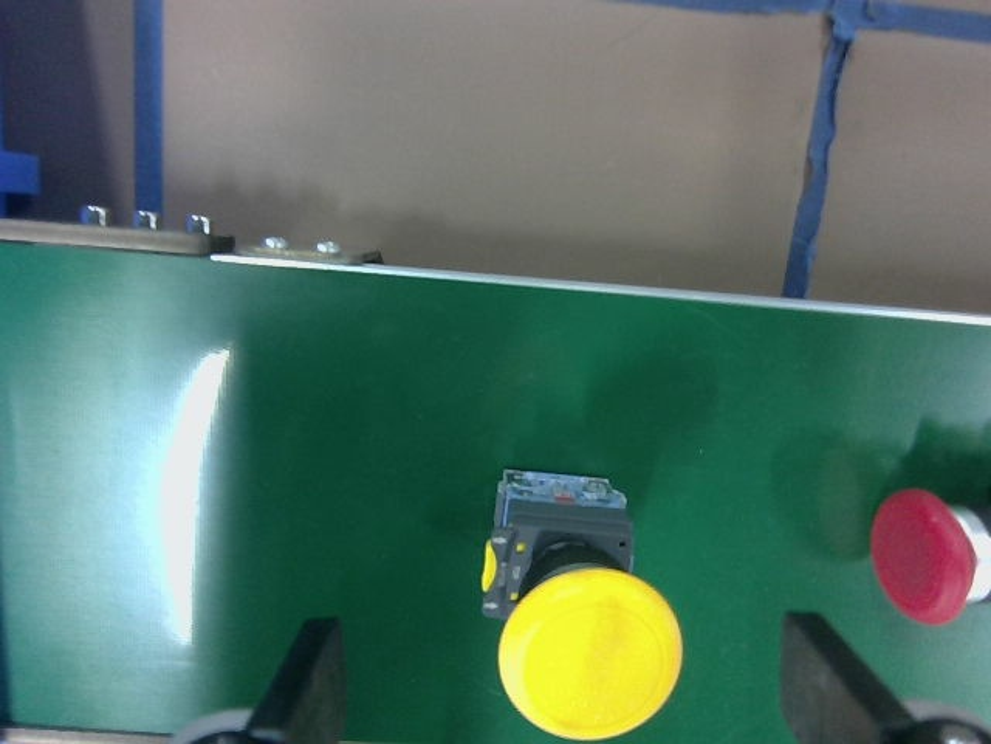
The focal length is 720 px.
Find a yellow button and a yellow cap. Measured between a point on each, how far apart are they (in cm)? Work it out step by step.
Yellow button: pixel (490, 566), depth ≈ 19.6 cm
Yellow cap: pixel (590, 647), depth ≈ 15.2 cm
Gap across the image ≈ 2.2 cm
Depth gap = 19.6 − 15.2 = 4.4 cm
Distance = √(gap across the image² + depth gap²) = √(2.2² + 4.4²) = 4.9 cm
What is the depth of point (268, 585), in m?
0.216
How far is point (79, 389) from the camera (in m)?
0.202
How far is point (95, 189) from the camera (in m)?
0.259
